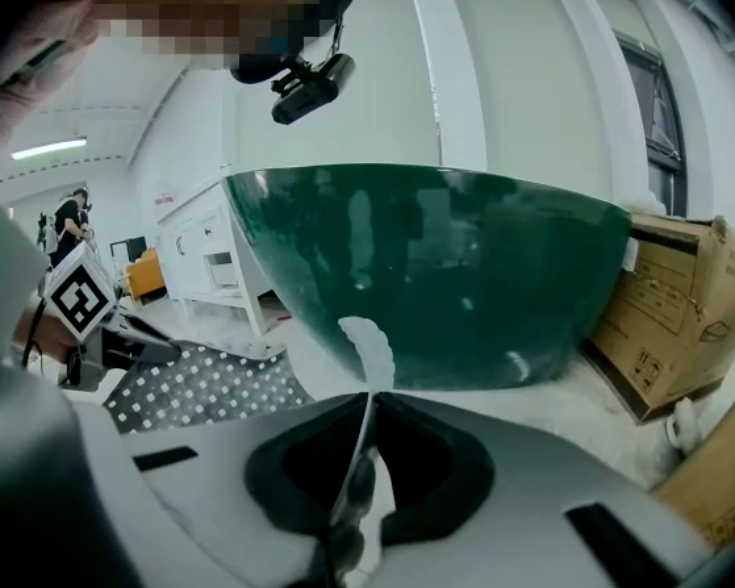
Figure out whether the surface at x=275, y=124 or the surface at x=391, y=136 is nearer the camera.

Of the two, the surface at x=391, y=136 and the surface at x=275, y=124, the one nearest the camera is the surface at x=391, y=136.

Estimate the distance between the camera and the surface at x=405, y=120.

The camera is separated from the surface at x=405, y=120 by 86.7 cm.

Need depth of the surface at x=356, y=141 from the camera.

Relative to the camera, the surface at x=356, y=141 sits at a depth of 99.8 cm.

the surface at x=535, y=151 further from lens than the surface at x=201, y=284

no

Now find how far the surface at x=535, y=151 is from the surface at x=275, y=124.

Measured point to point, the surface at x=275, y=124 and the surface at x=535, y=151 are 163.4 cm apart.

